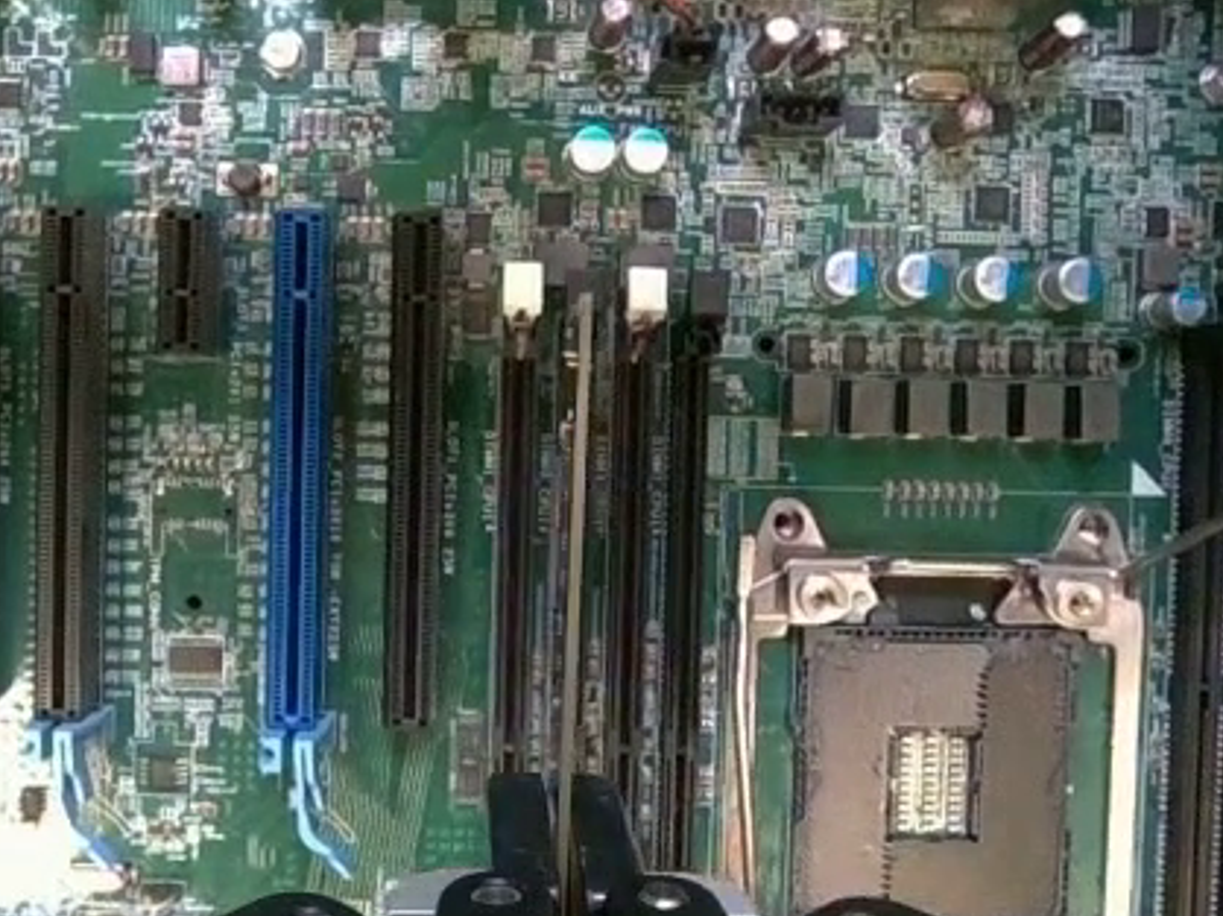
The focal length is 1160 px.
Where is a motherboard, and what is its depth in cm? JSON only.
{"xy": [203, 589], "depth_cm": 21.0}
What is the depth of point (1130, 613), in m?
0.208
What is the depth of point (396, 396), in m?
0.202
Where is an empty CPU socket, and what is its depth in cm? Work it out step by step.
Position in the image: (931, 774)
Edge pixels: (804, 764), (1063, 787)
Apparent size = √((1063 − 804)² + (787 − 764)²) = 260 px
Real size ≈ 4.8 cm
Depth = focal length × real size / apparent size = 1160 × 4.8 / 260 = 21.4 cm
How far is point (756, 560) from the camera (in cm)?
20.8
